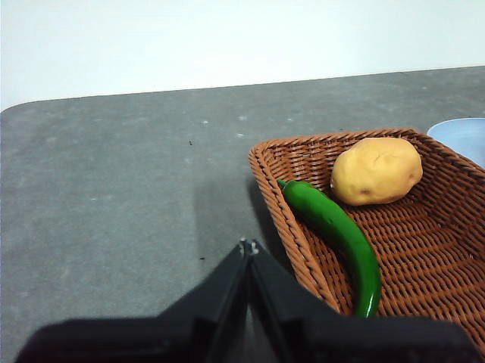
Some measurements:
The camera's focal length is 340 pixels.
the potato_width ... 8 cm
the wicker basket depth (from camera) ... 30 cm
